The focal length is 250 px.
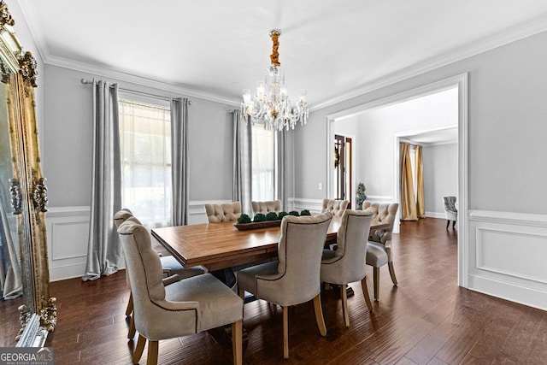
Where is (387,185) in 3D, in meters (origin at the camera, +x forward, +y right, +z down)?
(6.25, 2.86, 0.09)

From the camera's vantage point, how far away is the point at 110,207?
3379mm

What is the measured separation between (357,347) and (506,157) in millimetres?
2525

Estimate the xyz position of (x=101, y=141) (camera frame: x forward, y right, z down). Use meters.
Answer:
(3.30, -2.28, -0.54)

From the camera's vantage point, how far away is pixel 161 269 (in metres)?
1.43

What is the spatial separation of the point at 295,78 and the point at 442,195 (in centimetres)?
759

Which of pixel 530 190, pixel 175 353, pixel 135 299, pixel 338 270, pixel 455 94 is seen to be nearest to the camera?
pixel 135 299

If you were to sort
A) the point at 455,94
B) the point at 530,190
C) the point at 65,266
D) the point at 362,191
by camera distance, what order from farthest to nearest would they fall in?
1. the point at 362,191
2. the point at 455,94
3. the point at 65,266
4. the point at 530,190

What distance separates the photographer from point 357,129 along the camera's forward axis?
672 centimetres

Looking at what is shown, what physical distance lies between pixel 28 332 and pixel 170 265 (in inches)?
38.5

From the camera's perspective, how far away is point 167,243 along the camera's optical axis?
2.02 meters

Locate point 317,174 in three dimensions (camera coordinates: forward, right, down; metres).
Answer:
(4.94, 0.87, -0.15)

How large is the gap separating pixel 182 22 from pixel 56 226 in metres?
2.90

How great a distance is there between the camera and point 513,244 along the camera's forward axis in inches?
104

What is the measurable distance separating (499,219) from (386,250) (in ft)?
4.07

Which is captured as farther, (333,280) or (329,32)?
(329,32)

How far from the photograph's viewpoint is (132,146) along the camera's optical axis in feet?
12.0

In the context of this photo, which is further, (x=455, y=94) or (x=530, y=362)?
(x=455, y=94)

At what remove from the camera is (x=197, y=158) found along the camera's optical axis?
420 cm

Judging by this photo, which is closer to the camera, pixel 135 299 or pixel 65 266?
pixel 135 299

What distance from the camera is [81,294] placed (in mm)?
2756

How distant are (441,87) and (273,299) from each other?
3.24 meters

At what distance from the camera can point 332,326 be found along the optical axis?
6.95 feet
